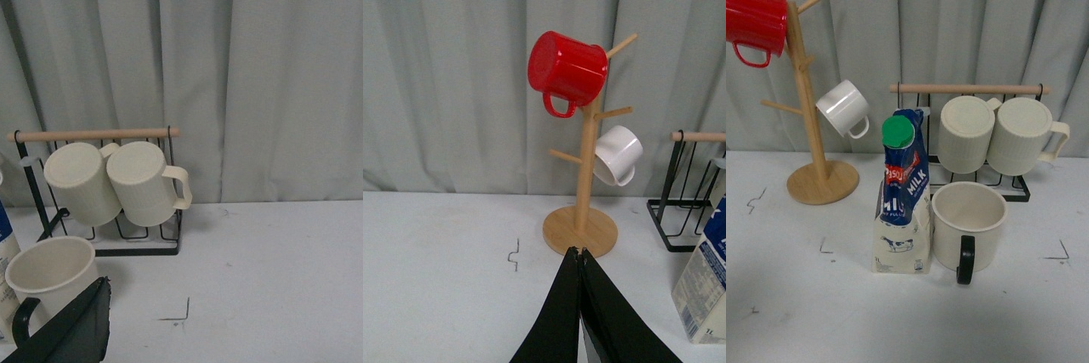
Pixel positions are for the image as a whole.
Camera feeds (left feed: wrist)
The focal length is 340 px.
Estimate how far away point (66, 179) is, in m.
0.410
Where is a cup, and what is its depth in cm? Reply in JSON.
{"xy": [54, 273], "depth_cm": 42.1}
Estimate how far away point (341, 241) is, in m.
0.534
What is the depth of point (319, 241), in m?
0.535
